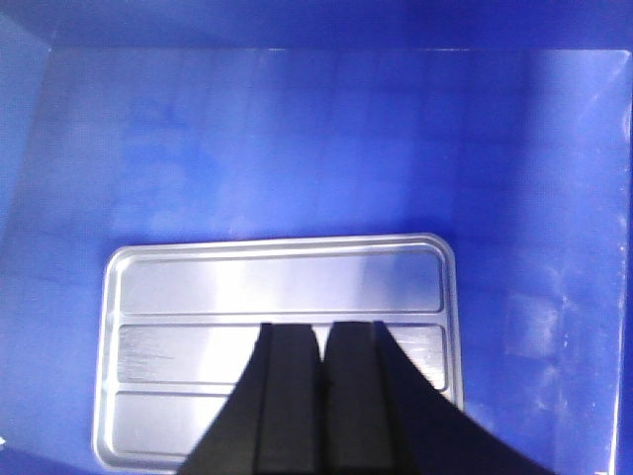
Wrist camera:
The range from the camera to the silver tray seen at 278,287 is 330 mm.
Of the two, pixel 561,25 and pixel 191,92, the farther is pixel 191,92.
Weighing pixel 575,331 against pixel 342,191 for camera distance, the nearer is pixel 575,331.
Of pixel 376,382 and pixel 219,142, the lower depth value goes to pixel 376,382.
Pixel 219,142 and the silver tray seen at 278,287 are 118 mm apart.
